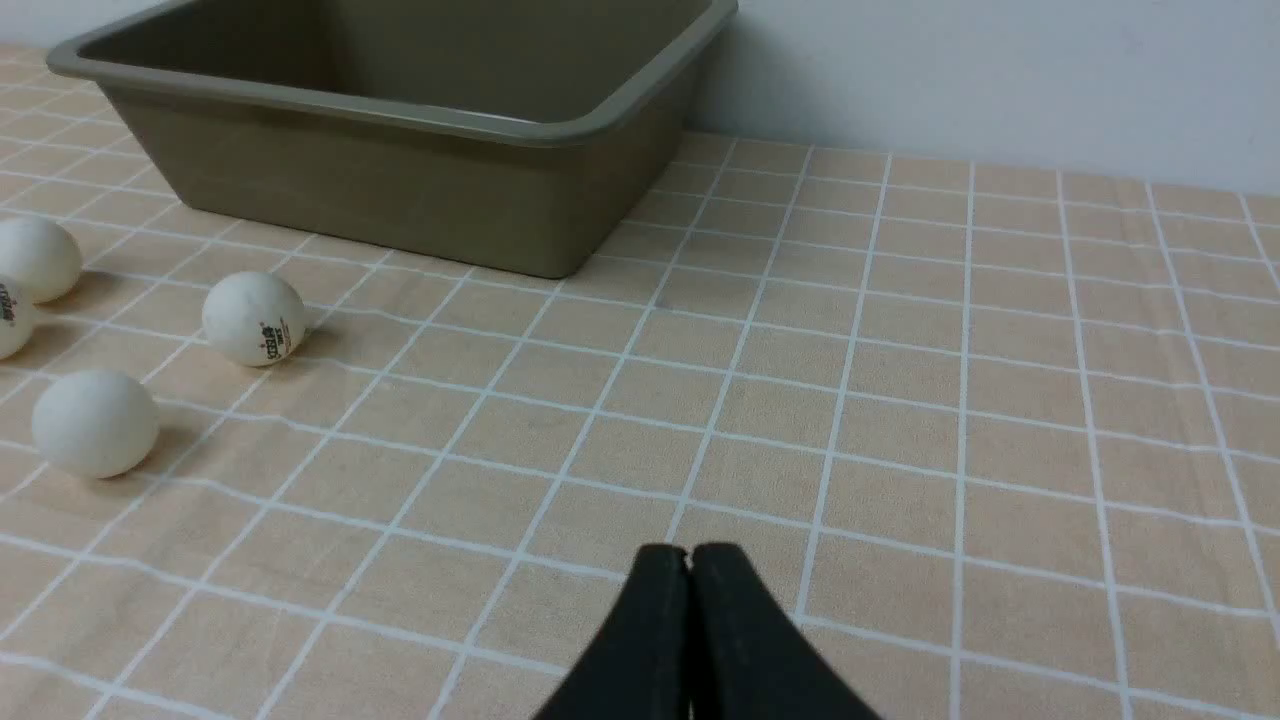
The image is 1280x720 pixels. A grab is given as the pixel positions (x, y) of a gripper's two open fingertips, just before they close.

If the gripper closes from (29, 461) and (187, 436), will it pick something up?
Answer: Yes

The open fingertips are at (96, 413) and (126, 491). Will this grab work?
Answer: Yes

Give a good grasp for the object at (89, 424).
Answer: [[18, 486], [195, 414]]

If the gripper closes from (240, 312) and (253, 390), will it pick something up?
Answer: Yes

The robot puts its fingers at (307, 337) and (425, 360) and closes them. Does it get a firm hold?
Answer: No

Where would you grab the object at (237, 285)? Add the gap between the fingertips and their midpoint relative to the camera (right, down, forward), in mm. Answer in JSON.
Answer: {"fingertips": [[171, 364], [349, 319]], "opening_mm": 73, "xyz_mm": [-171, -15, 393]}

